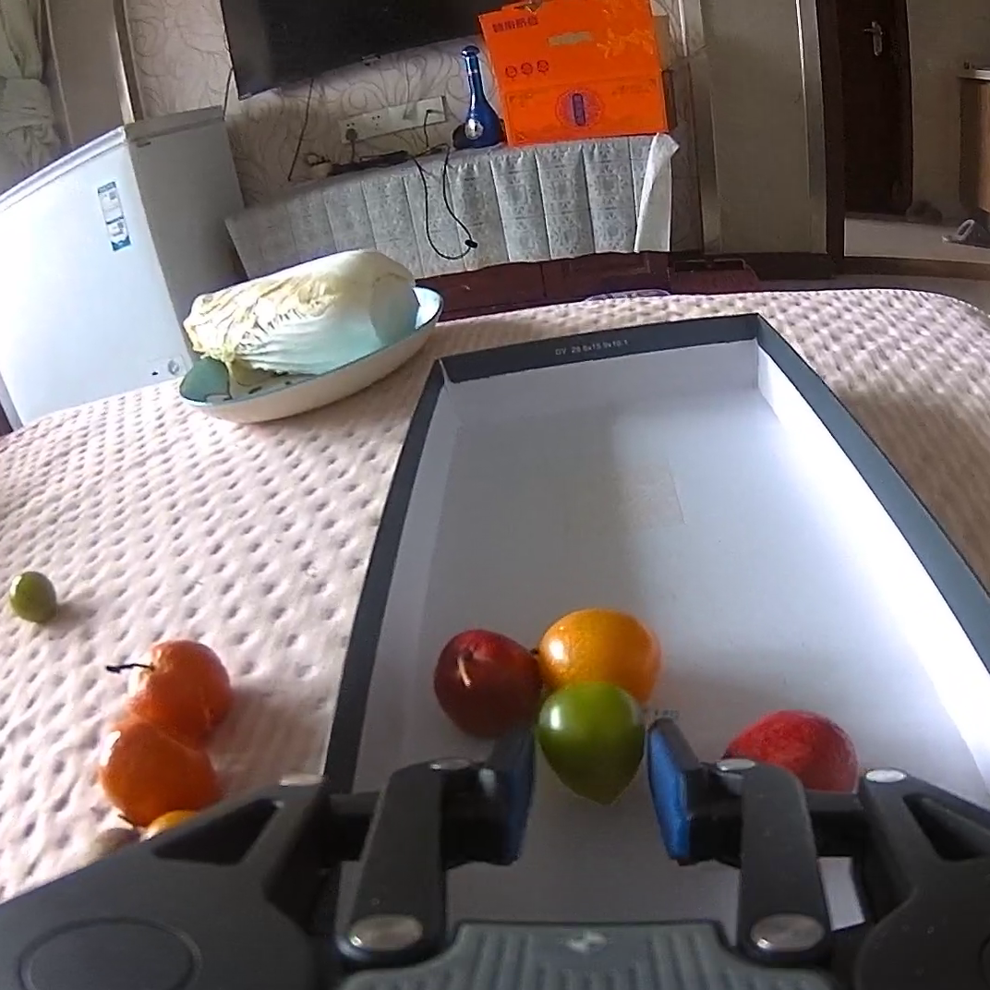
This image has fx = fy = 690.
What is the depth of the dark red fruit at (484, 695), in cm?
19.5
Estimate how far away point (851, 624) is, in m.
0.216
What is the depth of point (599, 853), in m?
0.164
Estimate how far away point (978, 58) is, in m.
2.190
